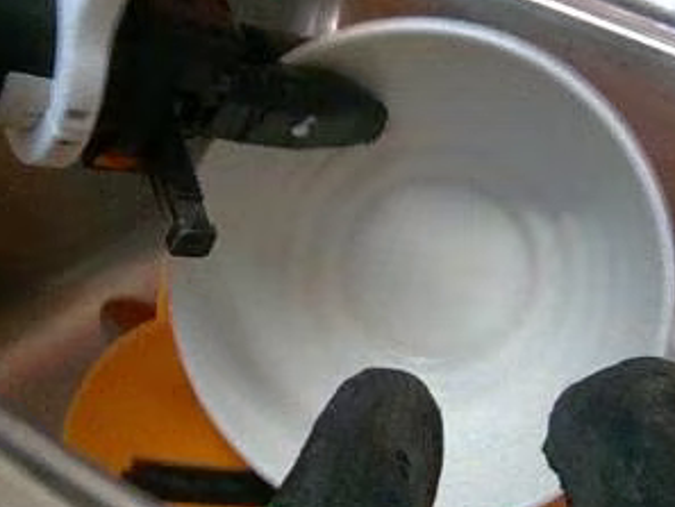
Q1. Find a bowl. Give the pixel, then the depth in centimeters.
A1. x=428, y=255, 34.6 cm

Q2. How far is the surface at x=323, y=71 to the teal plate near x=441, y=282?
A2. teal plate not visible

Q3. The surface at x=298, y=351 — depth?
A3. 34.5 cm

